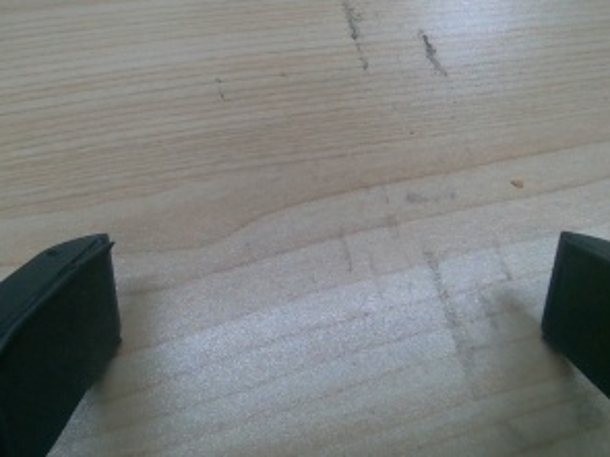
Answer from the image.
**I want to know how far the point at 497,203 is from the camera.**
Approx. 4.5 inches.

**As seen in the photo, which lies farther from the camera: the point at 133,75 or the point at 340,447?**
The point at 133,75.

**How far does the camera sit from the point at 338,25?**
Approx. 5.5 inches.

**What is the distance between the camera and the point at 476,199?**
Approx. 4.5 inches.

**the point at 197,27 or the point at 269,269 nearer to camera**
The point at 269,269.

